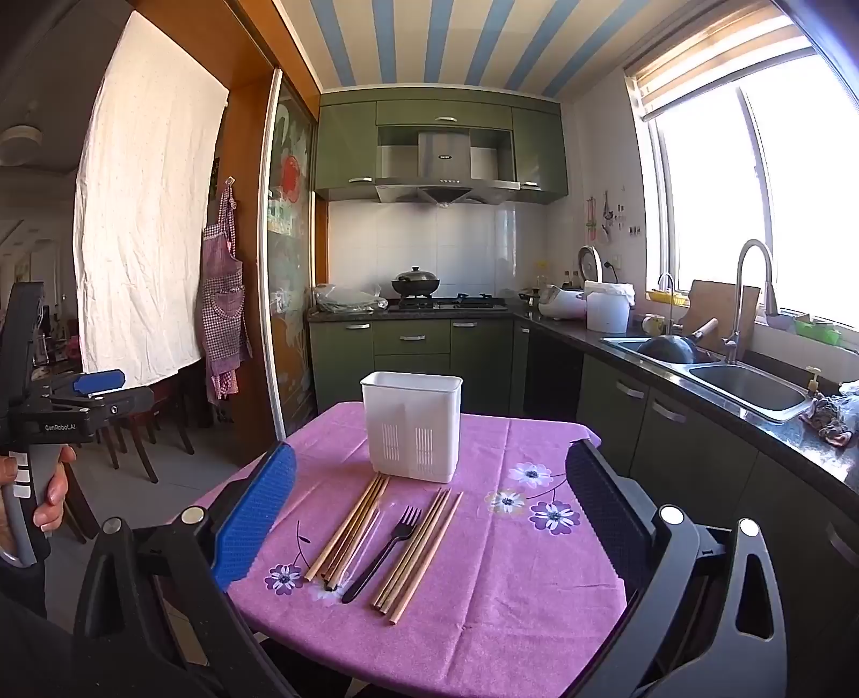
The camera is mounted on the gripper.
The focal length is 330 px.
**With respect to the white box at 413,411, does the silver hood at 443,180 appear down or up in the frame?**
up

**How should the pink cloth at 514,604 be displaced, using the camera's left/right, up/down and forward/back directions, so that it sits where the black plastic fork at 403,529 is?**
left 0.120 m, up 0.032 m and forward 0.124 m

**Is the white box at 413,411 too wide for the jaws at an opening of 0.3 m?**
no

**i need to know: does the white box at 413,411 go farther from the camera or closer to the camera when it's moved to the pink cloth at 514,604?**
closer

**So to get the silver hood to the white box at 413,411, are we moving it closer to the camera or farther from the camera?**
closer

